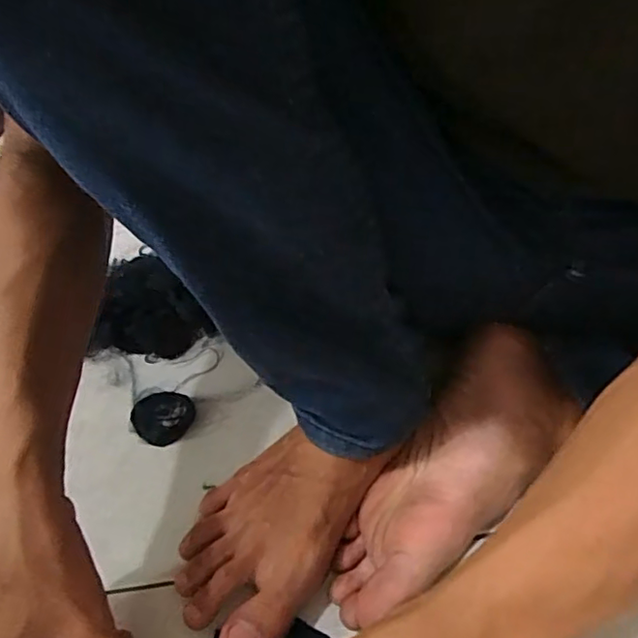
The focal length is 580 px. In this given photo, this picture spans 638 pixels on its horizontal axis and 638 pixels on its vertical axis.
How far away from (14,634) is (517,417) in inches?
11.87

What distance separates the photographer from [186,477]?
1.413 feet

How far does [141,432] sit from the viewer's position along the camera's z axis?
44.8 centimetres

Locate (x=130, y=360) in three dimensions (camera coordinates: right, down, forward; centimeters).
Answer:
(-17.7, 3.9, 53.1)

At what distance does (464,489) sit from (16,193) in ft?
1.047

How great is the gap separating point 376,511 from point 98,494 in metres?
0.205

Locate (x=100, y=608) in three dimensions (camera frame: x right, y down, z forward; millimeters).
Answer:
(-106, 140, 278)

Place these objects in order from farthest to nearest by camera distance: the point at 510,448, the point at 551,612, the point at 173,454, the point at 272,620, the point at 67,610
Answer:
1. the point at 173,454
2. the point at 510,448
3. the point at 272,620
4. the point at 67,610
5. the point at 551,612

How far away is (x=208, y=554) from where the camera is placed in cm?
35.7

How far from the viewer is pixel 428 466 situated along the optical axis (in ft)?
1.220

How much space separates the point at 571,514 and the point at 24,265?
30.7cm

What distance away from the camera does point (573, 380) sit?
39.1 cm

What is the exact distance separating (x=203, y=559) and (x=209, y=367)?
19.6cm

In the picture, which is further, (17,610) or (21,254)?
(21,254)

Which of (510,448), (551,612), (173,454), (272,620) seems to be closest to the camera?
(551,612)

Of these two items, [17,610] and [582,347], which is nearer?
[17,610]

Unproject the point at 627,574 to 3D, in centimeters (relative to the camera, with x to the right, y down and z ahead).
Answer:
(12.1, 10.0, 23.9)

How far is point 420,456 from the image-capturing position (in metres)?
0.384

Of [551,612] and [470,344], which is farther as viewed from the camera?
[470,344]

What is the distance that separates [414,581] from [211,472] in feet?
0.582

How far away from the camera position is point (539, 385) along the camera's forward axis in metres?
0.392

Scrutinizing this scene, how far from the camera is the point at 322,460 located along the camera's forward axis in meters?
0.370

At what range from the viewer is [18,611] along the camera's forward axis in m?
0.260
